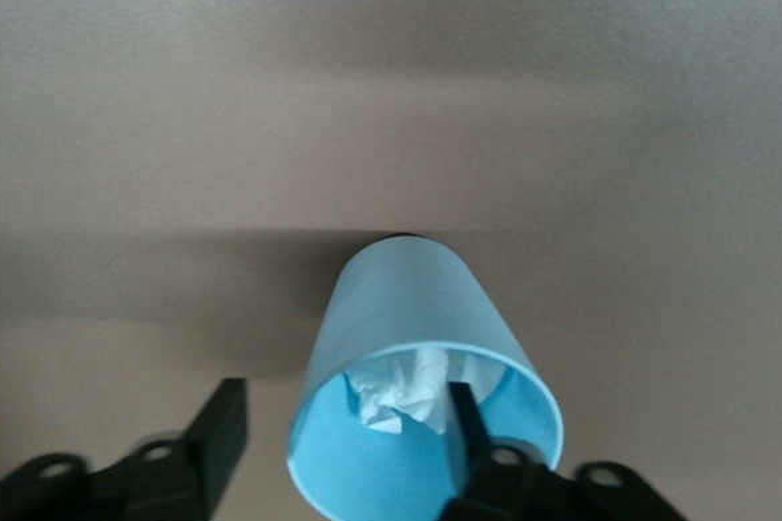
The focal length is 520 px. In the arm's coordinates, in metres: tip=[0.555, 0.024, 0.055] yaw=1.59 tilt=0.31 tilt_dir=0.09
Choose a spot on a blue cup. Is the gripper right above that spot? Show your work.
Blue cup: at (404, 295)
Going straight down, the gripper lands at: (347, 377)
Gap right in the image ≈ 0.020 m
Gap up in the image ≈ 0.042 m
Image right, in the arm's axes = (cos(yaw), sin(yaw)) = (cos(1.59), sin(1.59)) = (-0.019, 1.000)
Image up, in the arm's axes = (-sin(yaw), cos(yaw)) = (-1.000, -0.019)
Move = gap right × image right + gap up × image up = 0.020 × (-0.019, 1.000) + 0.042 × (-1.000, -0.019) = (-0.042, 0.019) m
New position = tip + move = (0.555, 0.024) + (-0.042, 0.019) = (0.513, 0.043) m
Length of the move = √((-0.042)² + 0.019²) = 0.046 m
Lined up (within 0.02 m)? 0.046 ≥ 0.02, so no
